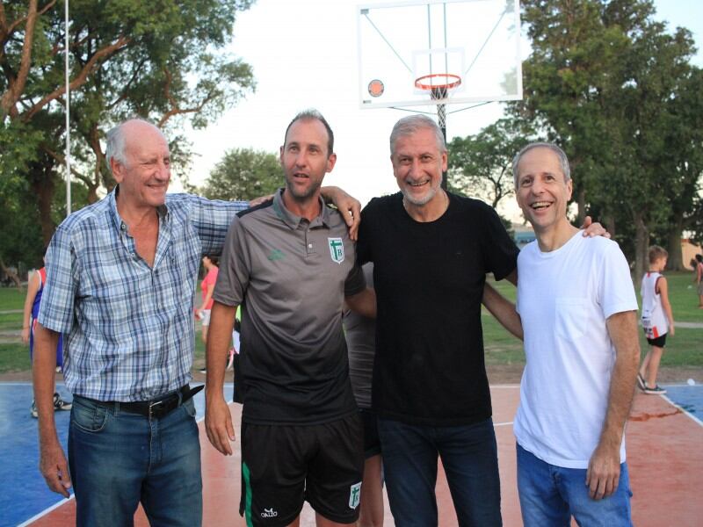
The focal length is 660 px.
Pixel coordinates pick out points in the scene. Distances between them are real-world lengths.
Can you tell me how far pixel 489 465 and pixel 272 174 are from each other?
6036cm

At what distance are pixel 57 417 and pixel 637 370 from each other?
7.50 m

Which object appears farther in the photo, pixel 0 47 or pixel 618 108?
pixel 618 108

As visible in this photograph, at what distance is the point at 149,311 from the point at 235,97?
27.9 meters

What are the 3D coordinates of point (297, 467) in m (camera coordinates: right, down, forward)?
(-0.25, 0.94, 3.05)

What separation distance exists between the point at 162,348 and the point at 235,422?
15.7 feet

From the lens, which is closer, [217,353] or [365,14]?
[217,353]

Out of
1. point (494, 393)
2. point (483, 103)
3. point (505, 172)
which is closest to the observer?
point (494, 393)

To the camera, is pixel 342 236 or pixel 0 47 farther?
pixel 0 47

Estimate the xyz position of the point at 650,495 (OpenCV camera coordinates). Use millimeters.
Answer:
(2320, 1802, 5117)

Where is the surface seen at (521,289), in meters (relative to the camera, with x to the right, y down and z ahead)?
(0.76, 0.12, 2.96)

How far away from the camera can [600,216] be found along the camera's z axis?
45.9m

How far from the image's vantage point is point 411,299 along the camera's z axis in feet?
10.2

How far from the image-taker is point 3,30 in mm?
21875

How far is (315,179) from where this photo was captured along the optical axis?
3.14 meters

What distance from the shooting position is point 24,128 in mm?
22109

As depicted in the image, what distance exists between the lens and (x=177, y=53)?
2772 cm

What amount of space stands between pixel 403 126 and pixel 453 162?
2323 inches

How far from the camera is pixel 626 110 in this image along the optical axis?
4009 centimetres

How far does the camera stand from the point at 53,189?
94.1 ft

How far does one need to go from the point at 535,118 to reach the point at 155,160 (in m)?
42.3

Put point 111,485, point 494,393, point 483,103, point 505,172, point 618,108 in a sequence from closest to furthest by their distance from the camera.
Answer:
point 111,485 → point 494,393 → point 483,103 → point 618,108 → point 505,172

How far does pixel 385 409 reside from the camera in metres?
3.17
